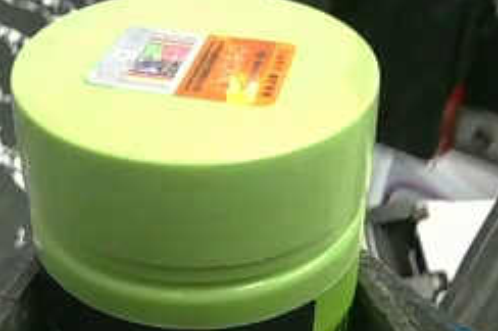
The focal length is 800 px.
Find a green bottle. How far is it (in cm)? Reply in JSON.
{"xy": [196, 285], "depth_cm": 9.9}
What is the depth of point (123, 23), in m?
0.117
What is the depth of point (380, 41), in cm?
21.5
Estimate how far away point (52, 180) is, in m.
0.098
